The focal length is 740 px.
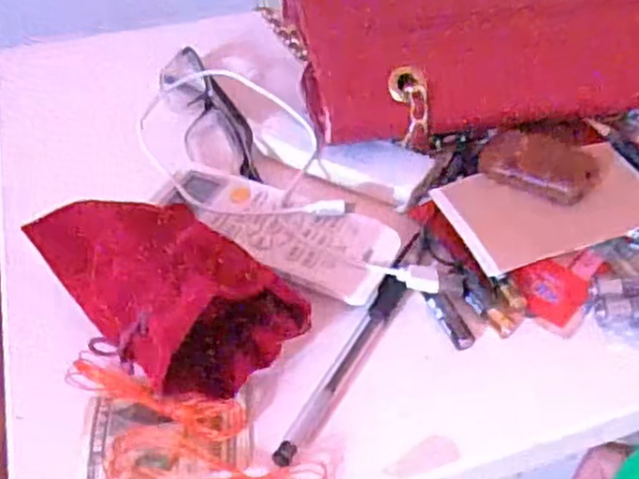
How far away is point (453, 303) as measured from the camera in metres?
0.350

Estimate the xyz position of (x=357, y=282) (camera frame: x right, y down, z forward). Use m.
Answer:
(0.018, 0.020, 0.347)

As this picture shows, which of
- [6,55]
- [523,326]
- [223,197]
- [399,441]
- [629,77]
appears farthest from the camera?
[6,55]

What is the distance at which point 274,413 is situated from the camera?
1.024ft

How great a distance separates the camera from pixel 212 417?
1.020ft

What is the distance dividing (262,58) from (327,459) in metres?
0.303

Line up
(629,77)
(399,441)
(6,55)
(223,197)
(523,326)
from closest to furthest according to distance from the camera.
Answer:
1. (399,441)
2. (523,326)
3. (223,197)
4. (629,77)
5. (6,55)

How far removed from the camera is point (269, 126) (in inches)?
17.26

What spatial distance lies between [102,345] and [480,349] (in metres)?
0.164

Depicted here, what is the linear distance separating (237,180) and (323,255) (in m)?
0.075

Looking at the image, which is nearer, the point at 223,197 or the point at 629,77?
the point at 223,197

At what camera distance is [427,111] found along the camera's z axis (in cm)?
40.1

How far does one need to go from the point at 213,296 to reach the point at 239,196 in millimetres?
111

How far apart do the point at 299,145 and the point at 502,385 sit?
0.177m

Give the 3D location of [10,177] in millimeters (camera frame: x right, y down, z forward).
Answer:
(-174, -35, 428)

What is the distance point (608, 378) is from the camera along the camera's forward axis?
0.321 meters

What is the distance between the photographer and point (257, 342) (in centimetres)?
29.7

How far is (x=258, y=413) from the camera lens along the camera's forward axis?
31.3 centimetres

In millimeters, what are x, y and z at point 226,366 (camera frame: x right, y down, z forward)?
(-36, 49, 290)

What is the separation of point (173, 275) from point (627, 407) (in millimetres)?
198

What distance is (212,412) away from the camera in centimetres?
31.3

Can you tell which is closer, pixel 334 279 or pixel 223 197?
pixel 334 279

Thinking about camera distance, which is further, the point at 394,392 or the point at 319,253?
the point at 319,253
